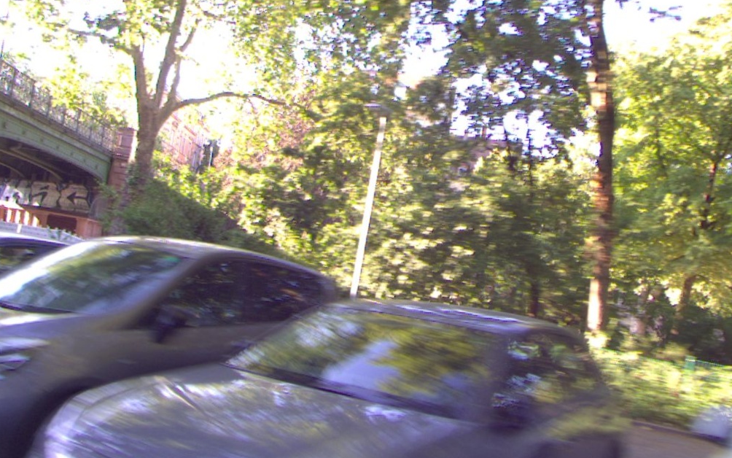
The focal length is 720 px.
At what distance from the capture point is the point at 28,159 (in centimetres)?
3747

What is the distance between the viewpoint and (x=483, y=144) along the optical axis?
1511 cm

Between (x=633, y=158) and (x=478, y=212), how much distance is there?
57.9 ft

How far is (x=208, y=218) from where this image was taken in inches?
858

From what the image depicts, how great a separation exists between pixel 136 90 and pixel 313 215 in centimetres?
883

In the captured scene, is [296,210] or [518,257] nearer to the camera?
[518,257]

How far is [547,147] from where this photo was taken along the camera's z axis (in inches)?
628

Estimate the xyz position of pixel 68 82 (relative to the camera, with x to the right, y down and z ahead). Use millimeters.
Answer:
(-9071, -4272, 22660)

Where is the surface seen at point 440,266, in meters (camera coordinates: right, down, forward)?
(1.43, 0.69, 13.63)

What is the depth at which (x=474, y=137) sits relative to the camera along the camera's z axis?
15.6 m

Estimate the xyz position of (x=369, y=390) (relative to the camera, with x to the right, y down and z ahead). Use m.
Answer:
(0.02, 1.03, 4.72)

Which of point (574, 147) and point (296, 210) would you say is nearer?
point (574, 147)

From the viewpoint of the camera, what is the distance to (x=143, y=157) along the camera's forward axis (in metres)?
23.3

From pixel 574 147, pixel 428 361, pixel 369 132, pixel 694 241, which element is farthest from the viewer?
pixel 694 241

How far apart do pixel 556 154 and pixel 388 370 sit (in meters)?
13.7

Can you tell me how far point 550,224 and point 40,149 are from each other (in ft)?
82.0

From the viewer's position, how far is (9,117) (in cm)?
2903

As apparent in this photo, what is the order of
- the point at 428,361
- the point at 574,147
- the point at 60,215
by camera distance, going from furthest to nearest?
1. the point at 60,215
2. the point at 574,147
3. the point at 428,361

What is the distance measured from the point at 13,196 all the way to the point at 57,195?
5067 mm

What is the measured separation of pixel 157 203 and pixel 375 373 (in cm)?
1841

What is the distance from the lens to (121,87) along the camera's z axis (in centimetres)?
2439

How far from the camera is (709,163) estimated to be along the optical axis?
30657mm

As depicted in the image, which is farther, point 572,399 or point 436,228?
point 436,228
